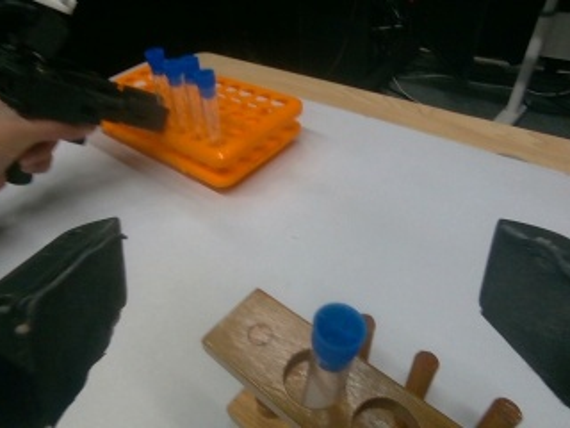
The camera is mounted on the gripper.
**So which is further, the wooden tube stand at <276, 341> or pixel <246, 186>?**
pixel <246, 186>

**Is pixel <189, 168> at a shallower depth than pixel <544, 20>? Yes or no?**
yes

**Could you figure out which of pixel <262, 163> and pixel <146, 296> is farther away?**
pixel <262, 163>

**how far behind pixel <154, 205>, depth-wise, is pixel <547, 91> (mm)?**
about 1357 millimeters

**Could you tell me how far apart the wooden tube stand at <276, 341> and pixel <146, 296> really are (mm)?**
about 159 millimeters

